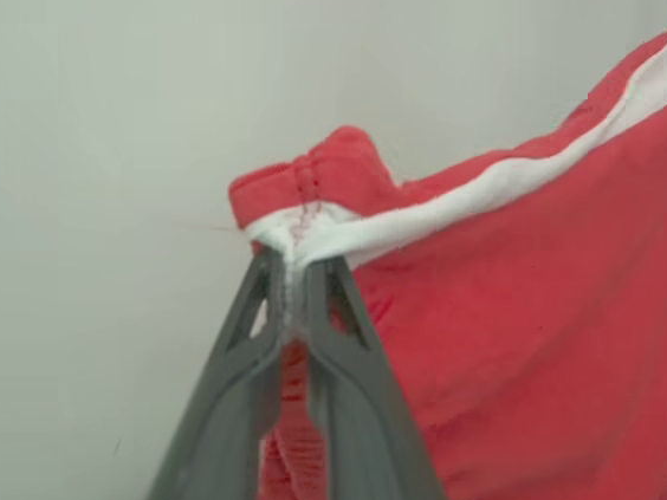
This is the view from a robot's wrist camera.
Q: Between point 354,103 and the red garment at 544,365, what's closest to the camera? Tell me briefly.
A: The red garment at 544,365, by the look of it.
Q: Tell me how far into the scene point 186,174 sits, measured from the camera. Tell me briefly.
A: 0.504m from the camera.
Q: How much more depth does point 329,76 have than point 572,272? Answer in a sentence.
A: It's 0.404m farther away.
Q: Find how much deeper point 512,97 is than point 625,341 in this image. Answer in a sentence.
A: Point 512,97 is farther by 0.644m.
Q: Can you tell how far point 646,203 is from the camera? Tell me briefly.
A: Around 0.189m.
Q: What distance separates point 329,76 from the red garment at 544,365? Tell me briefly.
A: About 0.459m apart.
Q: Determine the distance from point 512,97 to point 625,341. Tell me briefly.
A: Estimated: 0.708m.
